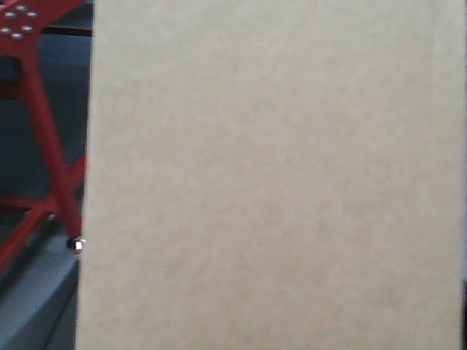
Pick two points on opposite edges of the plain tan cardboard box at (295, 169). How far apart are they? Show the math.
Physical size ≈ 5.3 cm
Endpoints: (87, 169), (464, 169)
Size in the image = 464 - 87 = 377 px
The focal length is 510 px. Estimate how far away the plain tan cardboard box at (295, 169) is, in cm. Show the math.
Distance from the camera = focal length · physical size / size in the image = 510 · 5.3 / 377 = 7.2 cm
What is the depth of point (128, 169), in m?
0.069
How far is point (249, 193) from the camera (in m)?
0.069
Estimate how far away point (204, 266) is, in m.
0.068
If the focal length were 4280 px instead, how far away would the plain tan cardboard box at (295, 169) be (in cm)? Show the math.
Distance from the camera = focal length · physical size / size in the image = 4280 · 5.3 / 377 = 60.2 cm
